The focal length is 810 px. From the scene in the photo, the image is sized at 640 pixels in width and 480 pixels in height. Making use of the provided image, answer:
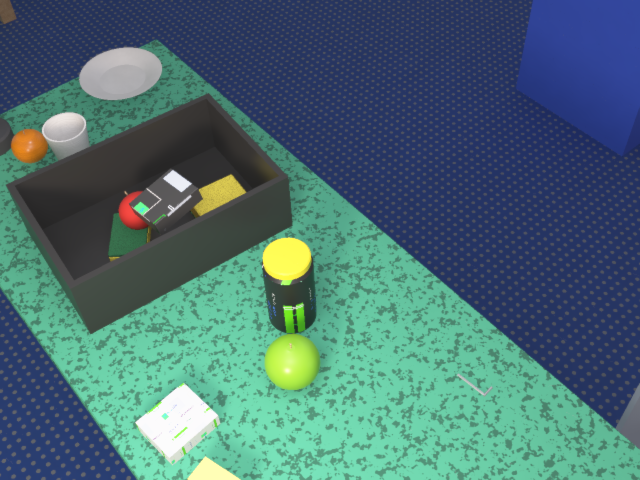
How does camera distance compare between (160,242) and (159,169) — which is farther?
(159,169)

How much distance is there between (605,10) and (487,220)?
68.1 centimetres

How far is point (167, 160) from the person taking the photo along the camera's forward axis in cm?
148.4

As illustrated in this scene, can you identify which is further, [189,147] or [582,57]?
[582,57]

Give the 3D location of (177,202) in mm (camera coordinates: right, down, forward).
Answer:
(-224, -59, 1279)

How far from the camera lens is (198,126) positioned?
1.475m

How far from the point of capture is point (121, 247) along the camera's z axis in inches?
52.98

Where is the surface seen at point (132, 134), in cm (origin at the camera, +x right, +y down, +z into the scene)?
(-32.2, -18.1, 139.6)

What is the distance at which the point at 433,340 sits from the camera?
1.246 metres

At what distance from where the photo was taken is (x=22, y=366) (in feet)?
7.006

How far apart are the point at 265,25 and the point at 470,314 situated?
81.12 inches

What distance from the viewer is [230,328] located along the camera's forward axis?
1.272m

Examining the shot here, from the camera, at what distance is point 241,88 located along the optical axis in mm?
2832

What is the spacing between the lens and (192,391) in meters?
1.172

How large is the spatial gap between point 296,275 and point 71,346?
38.5 cm

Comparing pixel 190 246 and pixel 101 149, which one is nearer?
pixel 190 246

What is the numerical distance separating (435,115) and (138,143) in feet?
4.893
